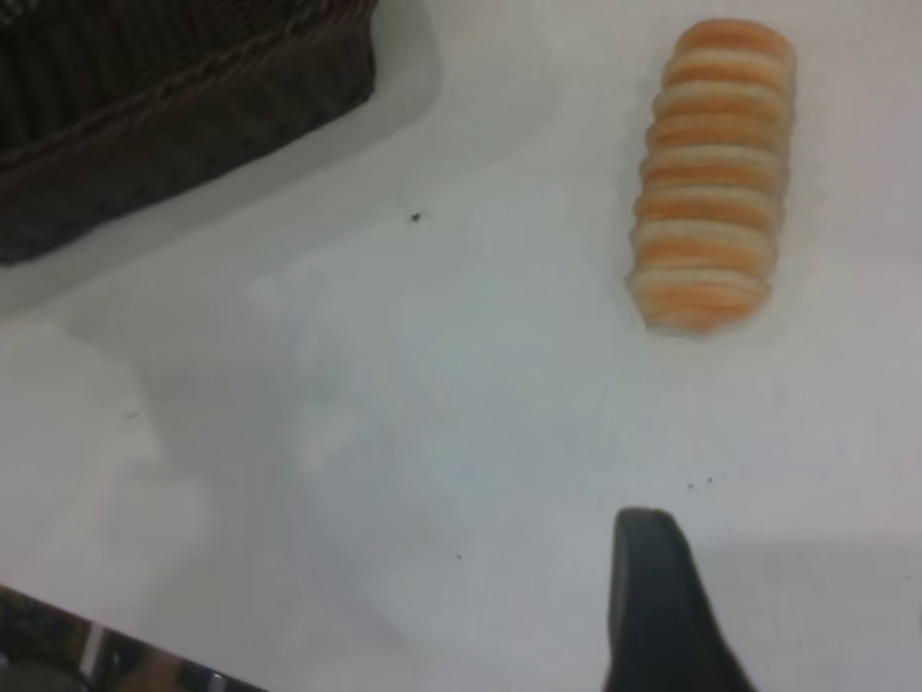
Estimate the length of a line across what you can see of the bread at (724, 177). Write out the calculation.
True span ~ 6.3 cm
Edges: (642, 166), (786, 186)
Span in the image = sqrt((786 - 642)**2 + (186 - 166)**2) = 145 px
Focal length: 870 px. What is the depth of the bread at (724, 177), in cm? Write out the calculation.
Distance from the camera = focal length * true span / span in the image = 870 * 6.3 / 145 = 37.8 cm
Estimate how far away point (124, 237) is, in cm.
50.1
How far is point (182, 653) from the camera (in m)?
0.434
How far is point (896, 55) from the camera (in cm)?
42.2
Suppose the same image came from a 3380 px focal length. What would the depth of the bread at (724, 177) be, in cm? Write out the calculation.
Distance from the camera = focal length * true span / span in the image = 3380 * 6.3 / 145 = 146.9 cm
